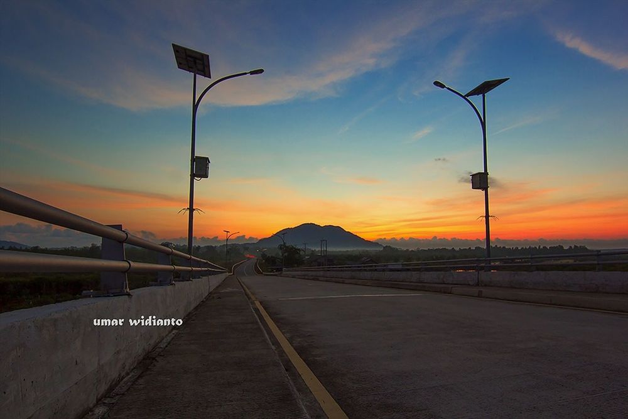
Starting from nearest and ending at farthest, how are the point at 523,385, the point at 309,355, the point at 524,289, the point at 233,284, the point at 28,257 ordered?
the point at 28,257 < the point at 523,385 < the point at 309,355 < the point at 524,289 < the point at 233,284

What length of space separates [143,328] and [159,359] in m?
0.47

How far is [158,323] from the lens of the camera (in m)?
6.83

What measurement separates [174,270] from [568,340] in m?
6.90

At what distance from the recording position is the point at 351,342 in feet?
23.7

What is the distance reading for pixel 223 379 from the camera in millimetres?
4969

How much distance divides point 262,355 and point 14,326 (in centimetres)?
386

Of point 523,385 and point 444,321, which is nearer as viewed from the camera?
point 523,385

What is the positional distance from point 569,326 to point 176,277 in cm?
916

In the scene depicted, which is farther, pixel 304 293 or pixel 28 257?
pixel 304 293

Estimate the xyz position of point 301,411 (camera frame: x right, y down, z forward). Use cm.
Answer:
(-11, 183, 398)

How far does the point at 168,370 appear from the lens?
5316mm

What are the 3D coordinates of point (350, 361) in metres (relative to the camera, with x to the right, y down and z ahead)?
(0.49, 2.05, 5.93)

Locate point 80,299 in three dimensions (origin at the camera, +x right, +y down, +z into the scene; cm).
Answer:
(-228, 88, 427)

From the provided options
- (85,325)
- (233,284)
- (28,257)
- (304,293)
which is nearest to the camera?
(28,257)

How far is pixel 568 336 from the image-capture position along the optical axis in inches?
281

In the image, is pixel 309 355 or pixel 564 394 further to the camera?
pixel 309 355

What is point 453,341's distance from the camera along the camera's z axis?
6969mm

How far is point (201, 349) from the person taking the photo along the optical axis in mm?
6520

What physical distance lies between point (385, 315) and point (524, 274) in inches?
305

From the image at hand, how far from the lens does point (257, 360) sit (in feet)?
19.2

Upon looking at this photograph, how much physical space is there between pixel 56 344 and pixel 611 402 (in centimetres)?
478

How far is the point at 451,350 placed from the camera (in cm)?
632
